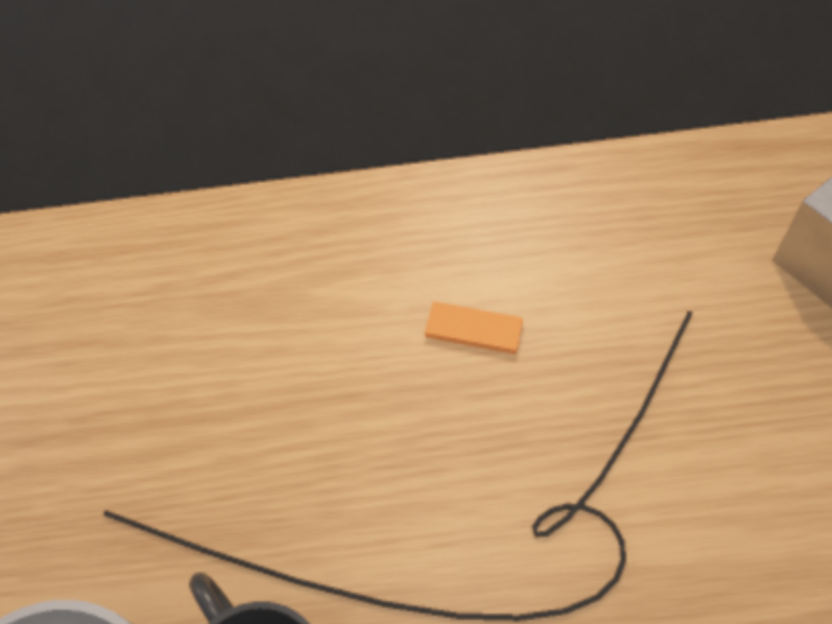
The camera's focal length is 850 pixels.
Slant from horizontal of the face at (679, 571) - 0 deg
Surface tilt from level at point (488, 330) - 0 deg
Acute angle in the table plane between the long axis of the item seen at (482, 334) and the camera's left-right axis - 14 deg
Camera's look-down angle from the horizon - 62 deg
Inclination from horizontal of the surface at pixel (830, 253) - 90 deg
